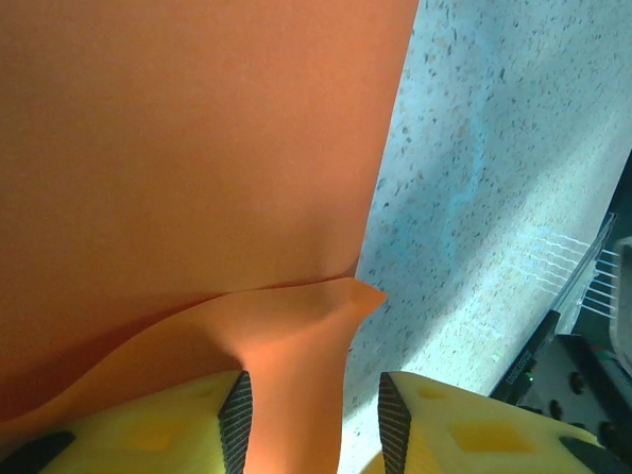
**Distance of the orange paper @ 288,388 from the lens? Give it in centimeters. Tell me briefly.**
Depth: 11.0 cm.

**Give the depth of the spot at pixel 504,180 relative to the camera. Give it in centimeters. Tell me briefly.**
Somewhere near 18.0 cm.

**distance camera the spot at pixel 237,314
Give it in centimeters. Tell me briefly.**
About 8.6 cm from the camera.

**What's the depth to the spot at pixel 372,3? Give it in centimeters. Tell me briefly.**
That's 8.2 cm.

**The spot at pixel 408,466 — depth? Give it in centimeters. Tell me briefly.**
About 6.8 cm from the camera.

**How far off is the spot at pixel 83,396 from whoever took this picture? Give it in centimeters. Tell me briefly.**
Roughly 6.7 cm from the viewpoint.

**Report the point-to-point distance between the spot at pixel 237,314 and the orange paper @ 288,388. Give it in centimeters. Tell me briefly.**
Close to 3.5 cm.

